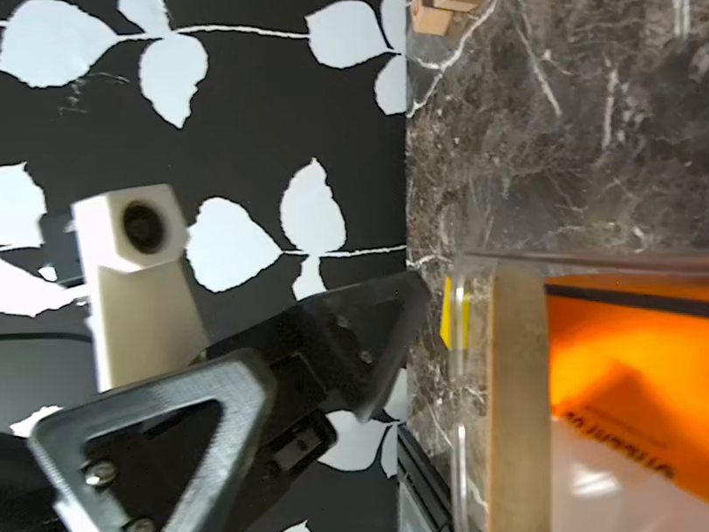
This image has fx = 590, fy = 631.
From this vantage point, how far off is point [76, 439]?
A) 21.2 centimeters B) 11.6 centimeters
A
Which one's nearer, point [83, 523] or point [344, 326]?
A) point [83, 523] B) point [344, 326]
A
What is the depth value of point [385, 297]?
A) 53.0 centimeters B) 27.3 centimeters C) 102.6 centimeters
B
How far does point [378, 108] lie from the point of view of this shot?
A) 73.8 centimeters B) 34.8 centimeters C) 156.9 centimeters
A
Need depth of point [518, 32] from the camera.
A) 68.7 centimeters B) 39.2 centimeters
B
Let me know the depth of point [302, 44].
A) 137.7 centimeters B) 264.5 centimeters C) 71.7 centimeters D) 37.4 centimeters
C
